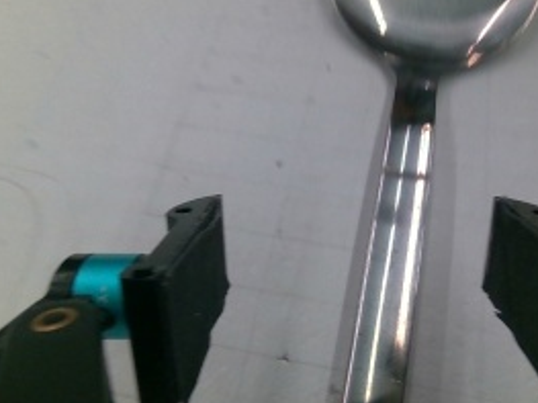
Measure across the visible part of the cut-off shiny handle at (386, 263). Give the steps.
Real size ≈ 2.1 cm
Endpoints: (357, 260), (420, 268)
Apparent size = √((420 - 357)² + (268 - 260)²) = 64 px
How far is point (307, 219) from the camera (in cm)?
15.9
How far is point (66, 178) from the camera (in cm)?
16.8
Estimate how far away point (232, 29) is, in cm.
20.0
